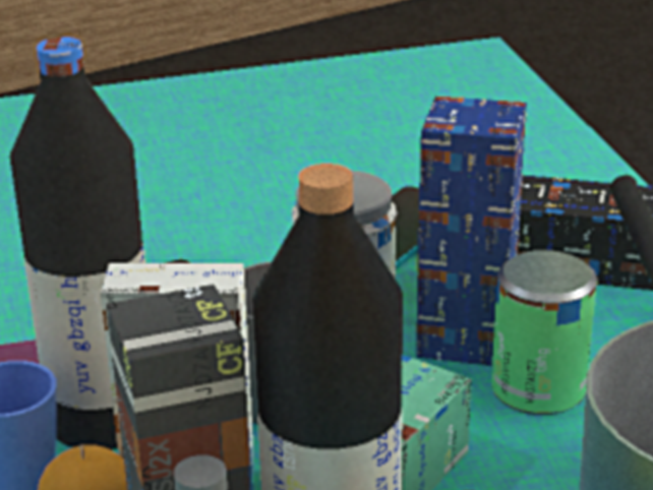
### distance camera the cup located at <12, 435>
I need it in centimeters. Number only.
99.9

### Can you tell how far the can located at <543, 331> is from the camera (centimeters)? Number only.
108.4

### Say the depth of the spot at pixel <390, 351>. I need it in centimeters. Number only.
82.5

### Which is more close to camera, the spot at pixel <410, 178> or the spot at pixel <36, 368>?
spot at pixel <36, 368>

